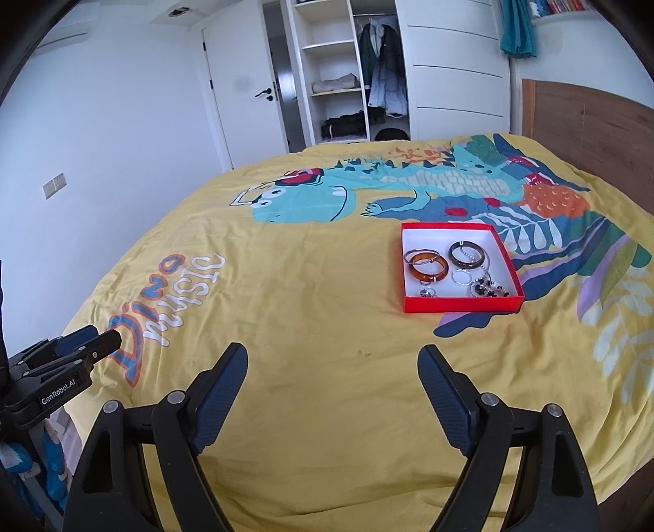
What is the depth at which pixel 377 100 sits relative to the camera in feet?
4.378

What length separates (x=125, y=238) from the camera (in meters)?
1.283

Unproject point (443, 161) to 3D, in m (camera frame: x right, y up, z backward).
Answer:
(0.448, 0.478, -0.875)

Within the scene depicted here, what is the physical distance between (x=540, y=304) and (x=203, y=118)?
109.85 inches

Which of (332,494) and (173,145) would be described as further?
(173,145)

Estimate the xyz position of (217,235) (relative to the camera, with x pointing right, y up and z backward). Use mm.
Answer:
(-327, 123, -658)

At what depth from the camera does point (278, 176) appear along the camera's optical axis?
3.257 ft

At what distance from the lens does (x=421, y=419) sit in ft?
0.824

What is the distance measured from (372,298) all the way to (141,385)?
43.3 cm

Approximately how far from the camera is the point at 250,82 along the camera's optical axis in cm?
152.6

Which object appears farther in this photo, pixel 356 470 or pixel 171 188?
pixel 171 188

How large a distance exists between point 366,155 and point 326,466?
1.115 m

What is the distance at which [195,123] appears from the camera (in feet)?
5.886

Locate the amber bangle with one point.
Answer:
(427, 266)

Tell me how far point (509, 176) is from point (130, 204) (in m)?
2.141

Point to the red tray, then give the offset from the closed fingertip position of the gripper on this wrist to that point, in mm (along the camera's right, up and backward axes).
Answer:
(462, 304), offset (196, -2, -220)

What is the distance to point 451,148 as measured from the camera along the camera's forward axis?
0.957m

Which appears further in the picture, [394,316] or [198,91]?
[198,91]

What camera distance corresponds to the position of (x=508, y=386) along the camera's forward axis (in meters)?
0.251
